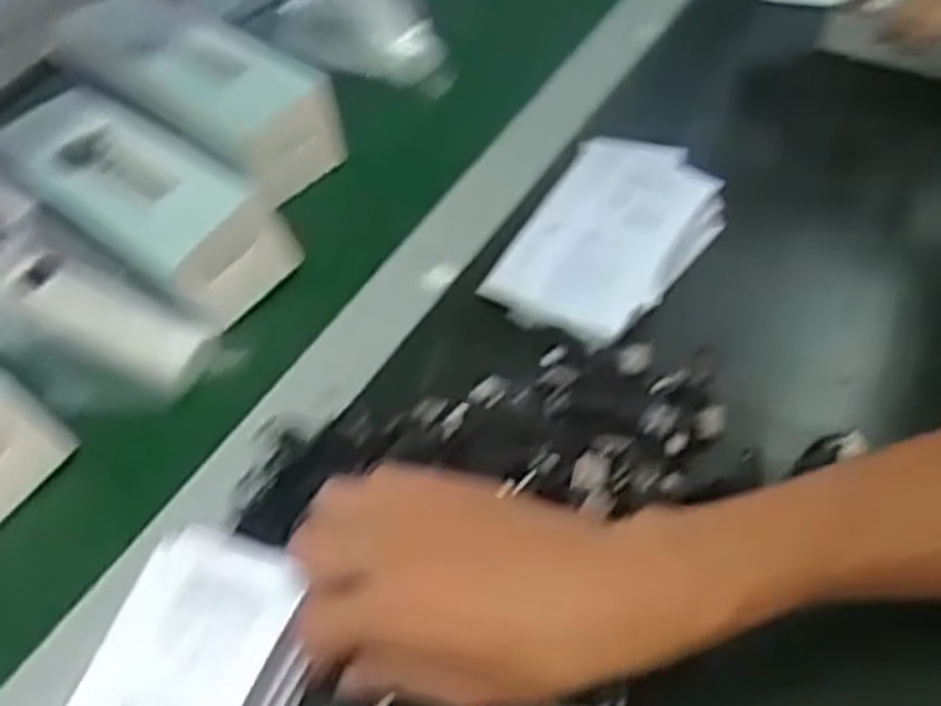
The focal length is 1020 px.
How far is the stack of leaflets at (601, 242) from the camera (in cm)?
54.1
